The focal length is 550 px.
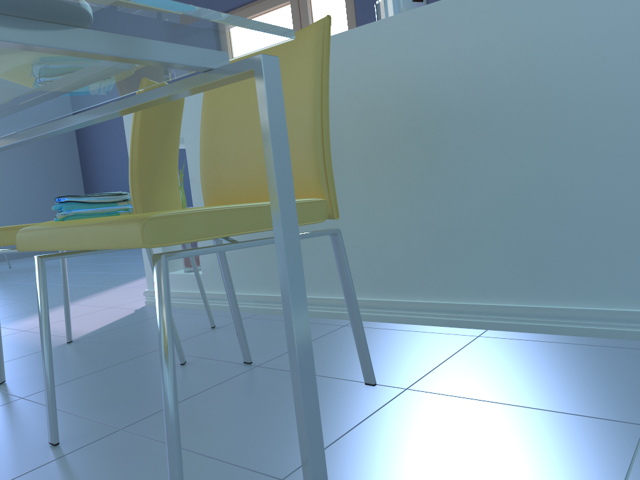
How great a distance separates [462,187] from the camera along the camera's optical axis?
135 centimetres

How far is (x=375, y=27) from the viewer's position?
1.44 metres

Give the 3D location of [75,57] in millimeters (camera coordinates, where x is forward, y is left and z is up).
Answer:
(668, 295, 220)

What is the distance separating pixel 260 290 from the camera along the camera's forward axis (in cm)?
183

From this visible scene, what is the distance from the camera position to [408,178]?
144 cm

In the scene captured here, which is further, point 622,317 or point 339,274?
point 622,317

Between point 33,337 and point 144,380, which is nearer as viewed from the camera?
point 144,380

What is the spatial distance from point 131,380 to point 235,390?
0.97 ft

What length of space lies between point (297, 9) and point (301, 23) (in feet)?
0.37

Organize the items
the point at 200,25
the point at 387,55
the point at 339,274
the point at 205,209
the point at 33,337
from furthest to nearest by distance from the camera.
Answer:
the point at 33,337, the point at 387,55, the point at 339,274, the point at 205,209, the point at 200,25

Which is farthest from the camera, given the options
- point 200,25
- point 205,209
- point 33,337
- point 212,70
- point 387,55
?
point 33,337

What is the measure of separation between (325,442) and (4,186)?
6000mm

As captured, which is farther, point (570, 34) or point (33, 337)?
point (33, 337)

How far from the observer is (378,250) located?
1528mm

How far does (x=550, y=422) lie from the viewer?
0.84 metres

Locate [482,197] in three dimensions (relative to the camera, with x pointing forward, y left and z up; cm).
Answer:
(133, -39, 10)

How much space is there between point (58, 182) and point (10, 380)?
542 centimetres

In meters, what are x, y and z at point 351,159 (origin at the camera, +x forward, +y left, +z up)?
(1.54, -0.09, 0.22)

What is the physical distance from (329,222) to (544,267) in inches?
24.0

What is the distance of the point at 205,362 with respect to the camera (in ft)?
4.42

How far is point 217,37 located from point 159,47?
7cm

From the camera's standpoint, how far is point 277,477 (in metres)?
0.77

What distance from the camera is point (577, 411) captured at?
0.86m
